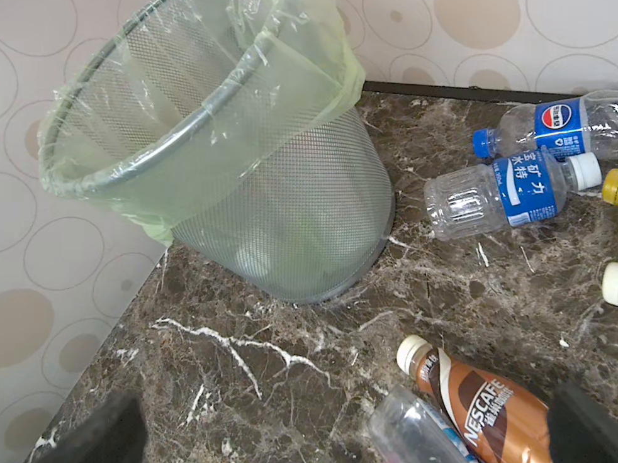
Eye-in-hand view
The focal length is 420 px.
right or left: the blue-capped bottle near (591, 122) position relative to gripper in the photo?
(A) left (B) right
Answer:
B
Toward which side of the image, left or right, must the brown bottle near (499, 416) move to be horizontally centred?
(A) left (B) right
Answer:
A
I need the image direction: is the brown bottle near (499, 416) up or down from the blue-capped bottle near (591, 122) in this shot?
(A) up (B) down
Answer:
B
